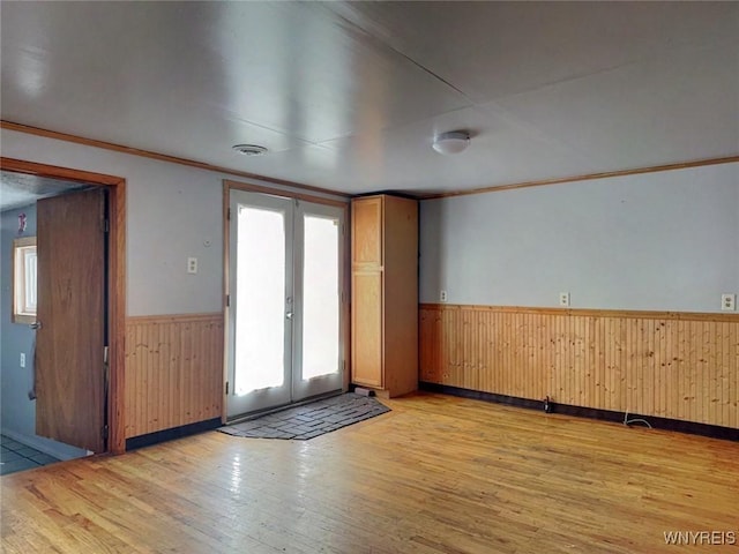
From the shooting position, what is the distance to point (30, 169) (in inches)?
124

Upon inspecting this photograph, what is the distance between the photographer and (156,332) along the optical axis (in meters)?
3.80

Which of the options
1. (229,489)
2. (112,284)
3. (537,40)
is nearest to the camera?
(537,40)

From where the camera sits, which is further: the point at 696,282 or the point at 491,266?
the point at 491,266

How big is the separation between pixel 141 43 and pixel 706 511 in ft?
11.9

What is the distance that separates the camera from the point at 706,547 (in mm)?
2344

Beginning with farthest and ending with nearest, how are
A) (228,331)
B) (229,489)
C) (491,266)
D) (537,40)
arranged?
(491,266) → (228,331) → (229,489) → (537,40)

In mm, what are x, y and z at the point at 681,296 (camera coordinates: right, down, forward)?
(2619, 160, 4152)

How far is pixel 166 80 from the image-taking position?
2377mm

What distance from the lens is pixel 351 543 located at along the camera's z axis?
2.38 meters

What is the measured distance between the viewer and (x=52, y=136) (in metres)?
3.22

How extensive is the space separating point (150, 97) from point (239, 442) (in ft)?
8.42

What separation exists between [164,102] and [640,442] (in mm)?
4104

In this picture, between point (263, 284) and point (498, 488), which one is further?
point (263, 284)

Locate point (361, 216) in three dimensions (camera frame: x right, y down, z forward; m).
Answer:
(-0.08, -0.67, 5.46)

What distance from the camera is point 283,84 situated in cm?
242

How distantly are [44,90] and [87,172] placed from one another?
100cm

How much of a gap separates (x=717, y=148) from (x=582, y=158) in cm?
91

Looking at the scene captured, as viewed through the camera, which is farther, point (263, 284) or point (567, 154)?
point (263, 284)

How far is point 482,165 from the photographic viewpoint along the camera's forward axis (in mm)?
4168

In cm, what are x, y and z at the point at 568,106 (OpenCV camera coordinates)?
(112, -95, 277)

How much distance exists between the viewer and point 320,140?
3.37m

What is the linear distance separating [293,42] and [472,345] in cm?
401
